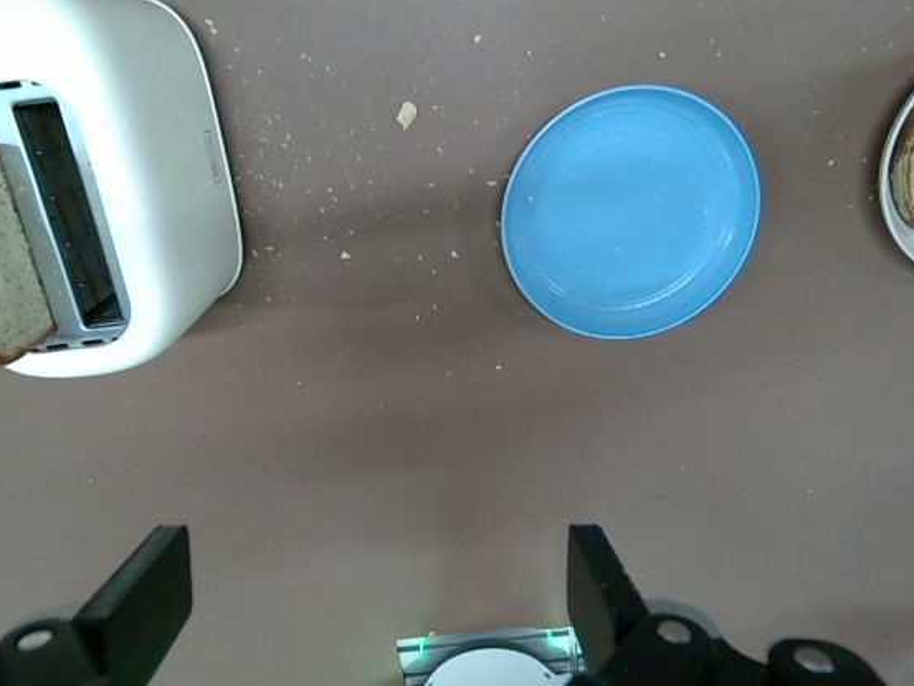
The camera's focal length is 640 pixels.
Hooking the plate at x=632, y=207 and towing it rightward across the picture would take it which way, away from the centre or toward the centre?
Away from the centre
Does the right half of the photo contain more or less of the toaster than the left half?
Less
